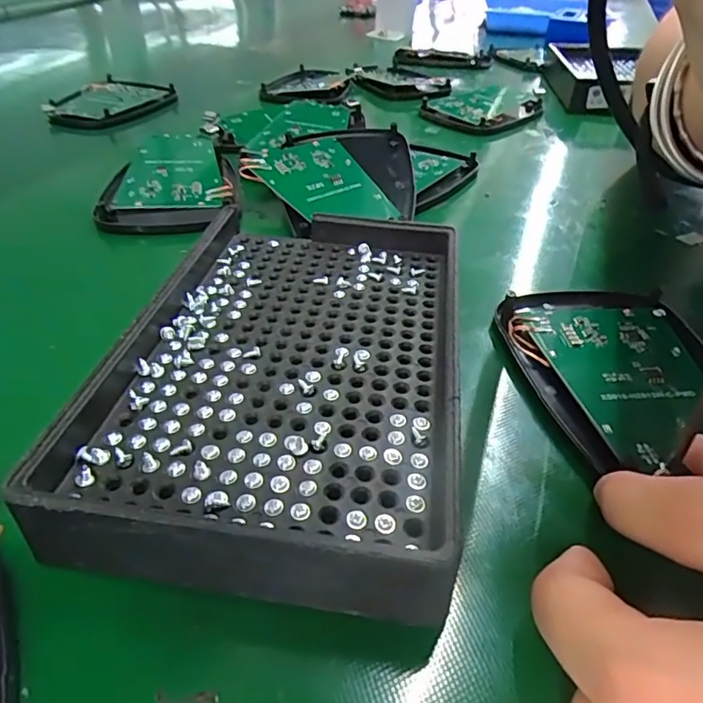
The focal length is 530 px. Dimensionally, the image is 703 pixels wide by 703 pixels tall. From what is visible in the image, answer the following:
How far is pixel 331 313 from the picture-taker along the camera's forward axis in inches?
6.72

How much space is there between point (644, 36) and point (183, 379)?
177.3 centimetres

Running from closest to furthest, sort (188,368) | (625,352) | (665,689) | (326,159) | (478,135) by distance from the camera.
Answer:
(665,689) < (188,368) < (625,352) < (326,159) < (478,135)

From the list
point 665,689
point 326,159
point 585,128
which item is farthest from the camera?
point 585,128

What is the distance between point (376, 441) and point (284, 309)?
0.06m

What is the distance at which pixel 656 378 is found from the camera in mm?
161

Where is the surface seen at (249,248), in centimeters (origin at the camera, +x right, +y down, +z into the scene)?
(-3.9, -3.9, 20.3)

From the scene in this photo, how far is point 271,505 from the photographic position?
4.54 inches

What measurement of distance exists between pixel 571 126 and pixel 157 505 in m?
0.42

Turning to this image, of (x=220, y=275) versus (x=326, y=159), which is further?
(x=326, y=159)

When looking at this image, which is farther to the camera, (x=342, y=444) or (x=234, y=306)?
(x=234, y=306)

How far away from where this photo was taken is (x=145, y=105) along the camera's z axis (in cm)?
38.5

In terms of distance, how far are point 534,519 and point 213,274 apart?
0.416 feet

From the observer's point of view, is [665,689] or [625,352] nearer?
[665,689]

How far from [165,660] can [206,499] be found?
0.100 ft

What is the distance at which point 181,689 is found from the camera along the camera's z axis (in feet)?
0.32

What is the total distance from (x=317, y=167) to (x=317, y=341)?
0.423 feet

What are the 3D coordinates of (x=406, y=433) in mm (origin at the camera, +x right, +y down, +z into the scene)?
(14, 20, 132)

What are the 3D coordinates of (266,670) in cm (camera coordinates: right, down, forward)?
(-1.6, 6.1, 10.1)

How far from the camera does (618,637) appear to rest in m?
0.08

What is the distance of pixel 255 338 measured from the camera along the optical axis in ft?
0.52

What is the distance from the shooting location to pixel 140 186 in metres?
0.26

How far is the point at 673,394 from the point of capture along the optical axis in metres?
0.16
